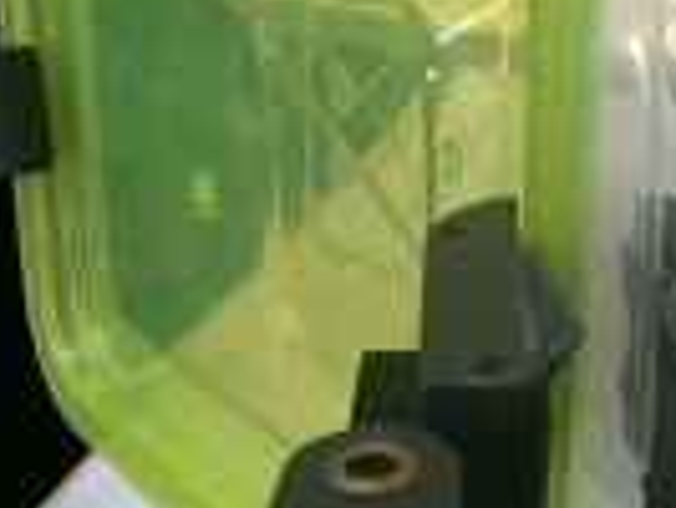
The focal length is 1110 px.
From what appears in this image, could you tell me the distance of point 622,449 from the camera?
3.77 inches

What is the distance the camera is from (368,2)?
6.57 inches

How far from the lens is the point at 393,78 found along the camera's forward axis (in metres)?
0.167

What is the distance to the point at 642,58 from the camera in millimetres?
92

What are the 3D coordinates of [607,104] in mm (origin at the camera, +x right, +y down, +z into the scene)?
(23, -13, 92)

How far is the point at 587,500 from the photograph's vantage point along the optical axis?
9.7cm

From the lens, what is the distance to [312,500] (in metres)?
0.068

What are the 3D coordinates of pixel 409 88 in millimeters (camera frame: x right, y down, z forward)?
(11, -25, 166)

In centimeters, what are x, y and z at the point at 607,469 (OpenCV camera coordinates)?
(2.4, 1.9, 9.6)

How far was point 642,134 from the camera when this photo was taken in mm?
93

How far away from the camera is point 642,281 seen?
9.4cm

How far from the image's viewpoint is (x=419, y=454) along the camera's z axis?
70 millimetres
